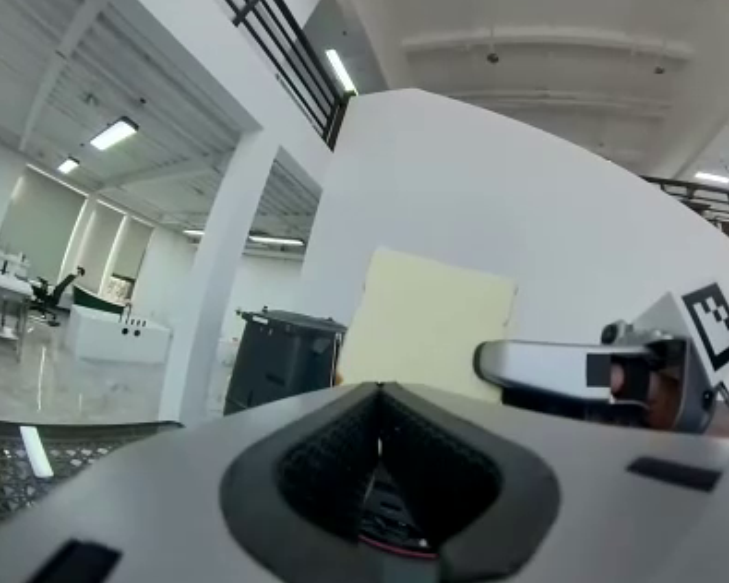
Which of these two is further from the camera: the bread at pixel (425, 316), the surface at (432, 178)?
Answer: the surface at (432, 178)
How far is the surface at (179, 54) away from the bread at pixel (425, 316) (cm)? No need to be exact. Write numbers in words.
Answer: two hundred six centimetres
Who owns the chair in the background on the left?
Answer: The photo can't show who owns the chair.
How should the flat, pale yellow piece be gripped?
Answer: Gently, by its edge, without squeezing hard.
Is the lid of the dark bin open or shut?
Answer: The lid of the dark bin looks shut.
